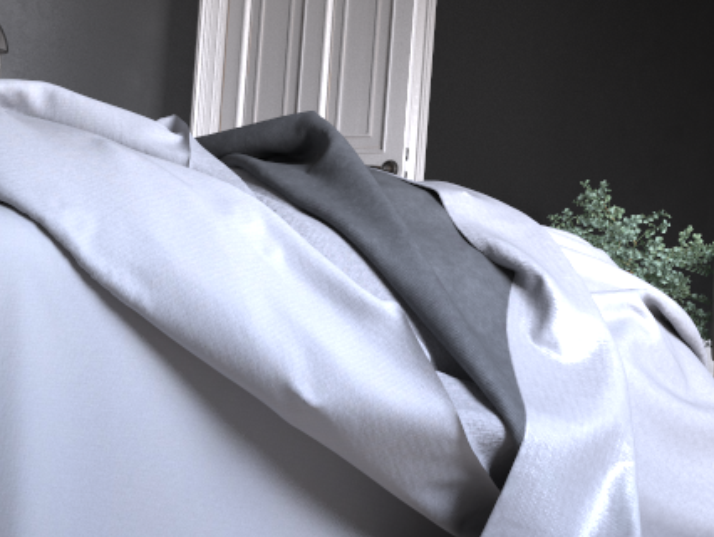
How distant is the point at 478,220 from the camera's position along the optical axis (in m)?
2.74

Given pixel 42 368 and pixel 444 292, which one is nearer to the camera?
pixel 42 368

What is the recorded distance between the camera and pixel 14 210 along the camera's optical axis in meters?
2.24

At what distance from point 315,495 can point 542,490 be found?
40 centimetres

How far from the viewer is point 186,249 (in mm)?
2313

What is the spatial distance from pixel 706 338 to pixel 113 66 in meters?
3.14

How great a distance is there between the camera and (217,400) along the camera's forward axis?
2.43m

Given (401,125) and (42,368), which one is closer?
(42,368)

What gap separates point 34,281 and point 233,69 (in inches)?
187

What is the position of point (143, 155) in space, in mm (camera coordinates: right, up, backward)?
(-361, 191, -2488)

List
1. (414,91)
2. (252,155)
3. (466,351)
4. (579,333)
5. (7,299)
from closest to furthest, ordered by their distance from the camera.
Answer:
(7,299) < (466,351) < (579,333) < (252,155) < (414,91)

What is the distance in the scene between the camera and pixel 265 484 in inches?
98.1

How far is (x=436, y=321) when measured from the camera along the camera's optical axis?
2.44 meters

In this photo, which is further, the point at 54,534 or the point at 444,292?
the point at 444,292

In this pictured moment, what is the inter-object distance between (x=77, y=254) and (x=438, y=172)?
18.3ft

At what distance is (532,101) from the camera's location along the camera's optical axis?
26.6 ft

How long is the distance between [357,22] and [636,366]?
160 inches

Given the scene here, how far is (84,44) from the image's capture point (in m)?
6.48

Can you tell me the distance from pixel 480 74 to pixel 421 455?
224 inches

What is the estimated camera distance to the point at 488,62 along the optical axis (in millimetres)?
7913

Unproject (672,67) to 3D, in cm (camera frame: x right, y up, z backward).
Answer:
(181, 116, -876)

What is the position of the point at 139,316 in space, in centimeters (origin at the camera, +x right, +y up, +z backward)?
(-34, -8, -234)

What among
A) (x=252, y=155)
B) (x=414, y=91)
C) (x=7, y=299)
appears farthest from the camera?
(x=414, y=91)
